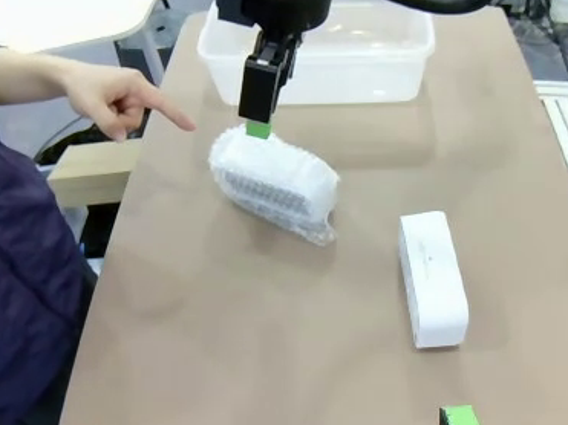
**Question:** Estimate the white block seen at (434, 282)'s real width, not how big it looks in the image. Tell me briefly.
**Answer:** Around 5.4 cm, I'd say.

